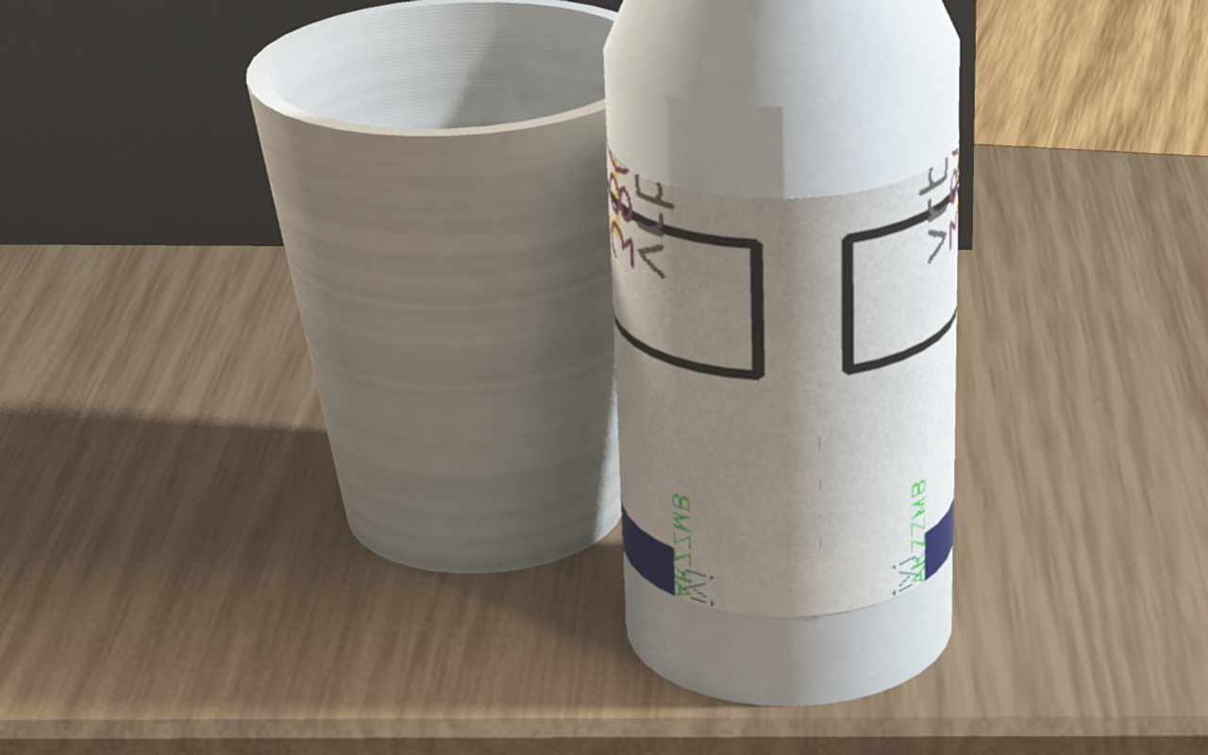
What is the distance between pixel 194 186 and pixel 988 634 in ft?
0.712

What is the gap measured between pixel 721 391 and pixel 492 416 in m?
0.055

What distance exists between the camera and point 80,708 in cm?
43.7

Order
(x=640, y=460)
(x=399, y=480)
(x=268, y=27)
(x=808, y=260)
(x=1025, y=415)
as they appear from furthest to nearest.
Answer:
(x=268, y=27)
(x=1025, y=415)
(x=399, y=480)
(x=640, y=460)
(x=808, y=260)

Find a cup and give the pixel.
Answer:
(454, 270)

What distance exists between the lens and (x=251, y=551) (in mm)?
479

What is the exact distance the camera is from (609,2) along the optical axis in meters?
0.568

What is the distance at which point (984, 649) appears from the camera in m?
0.442

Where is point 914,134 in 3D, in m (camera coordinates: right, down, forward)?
(0.042, -0.033, 0.400)

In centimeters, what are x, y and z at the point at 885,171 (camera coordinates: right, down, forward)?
(3.8, -2.8, 39.9)

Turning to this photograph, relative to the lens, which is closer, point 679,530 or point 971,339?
point 679,530

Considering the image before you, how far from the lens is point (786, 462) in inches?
16.26

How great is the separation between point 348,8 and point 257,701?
182mm

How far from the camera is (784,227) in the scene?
398 mm

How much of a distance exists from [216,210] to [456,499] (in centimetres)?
15.3

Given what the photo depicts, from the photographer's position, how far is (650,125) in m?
0.401

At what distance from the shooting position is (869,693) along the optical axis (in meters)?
0.432

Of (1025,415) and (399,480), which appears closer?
(399,480)
